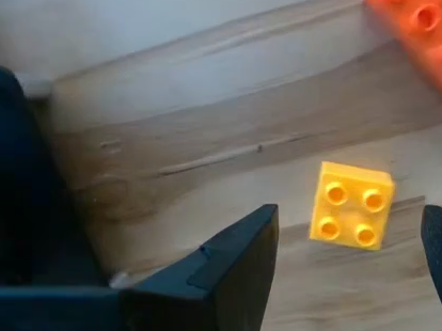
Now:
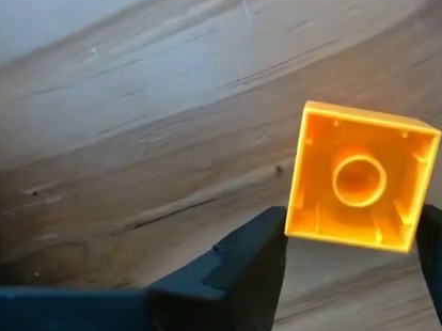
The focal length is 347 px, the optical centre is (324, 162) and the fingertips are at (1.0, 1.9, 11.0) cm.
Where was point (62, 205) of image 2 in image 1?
[119, 155]
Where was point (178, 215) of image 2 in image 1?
[193, 170]
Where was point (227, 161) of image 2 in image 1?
[228, 139]
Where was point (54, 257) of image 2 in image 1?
[108, 190]
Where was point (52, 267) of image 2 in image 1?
[105, 196]
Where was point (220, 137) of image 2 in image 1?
[226, 123]
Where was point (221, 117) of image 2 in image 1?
[227, 111]
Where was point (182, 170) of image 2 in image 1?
[199, 141]
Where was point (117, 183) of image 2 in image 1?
[157, 145]
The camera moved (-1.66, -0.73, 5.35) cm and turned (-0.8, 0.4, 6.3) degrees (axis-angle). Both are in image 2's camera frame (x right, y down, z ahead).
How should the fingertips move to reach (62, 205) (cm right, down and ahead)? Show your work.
Same point in image 1: (119, 155)
Lens distortion: small
Corrected for the turn = (119, 155) rotated by (0.8, -0.4, -6.3) degrees = (116, 173)
Disparity in x = 116 − 62 = 54 px
Pixels from centre = 116 − 324 = -208 px
Depth = (focal length × move right − pixels from centre × move ahead) ÷ disparity = (347 × (-1.66) − (-208) × 5.35) ÷ 54 = (-576.02 − (-1112.8)) ÷ 54 = 536.78 ÷ 54 = 9.9 cm
Right of the camera = (x − centre x) × depth ÷ focal length = (62 − 324) × 9.9 ÷ 347 = -7.5 cm
Down from the camera = (y − centre y) × depth ÷ focal length = (205 − 162) × 9.9 ÷ 347 = 1.2 cm
From the fingertips = (right, down, depth) − fingertips = (-7.5, 1.2, 9.9) − (1.0, 1.9, 11.0) = (-8.5, -0.7, -1.1) cm
Between the fingers? no
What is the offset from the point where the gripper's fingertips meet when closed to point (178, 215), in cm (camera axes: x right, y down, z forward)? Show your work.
Same point in image 1: (193, 170)
Lens distortion: small
Corrected for the turn = (193, 170) rotated by (0.8, -0.4, -6.3) degrees = (192, 180)
Disparity in y = 180 − 215 = -35 px
Pixels from centre = 180 − 162 = 18 px
Depth = (focal length × move down − pixels from centre × move ahead) ÷ disparity = (347 × (-0.73) − 18 × 5.35) ÷ (-35) = (-253.31 − 96.3) ÷ (-35) = -349.61 ÷ (-35) = 10.0 cm
Right of the camera = (x − centre x) × depth ÷ focal length = (178 − 324) × 10.0 ÷ 347 = -4.2 cm
Down from the camera = (y − centre y) × depth ÷ focal length = (215 − 162) × 10.0 ÷ 347 = 1.5 cm
From the fingertips = (right, down, depth) − fingertips = (-4.2, 1.5, 10.0) − (1.0, 1.9, 11.0) = (-5.2, -0.4, -1.0) cm
Between the fingers? no
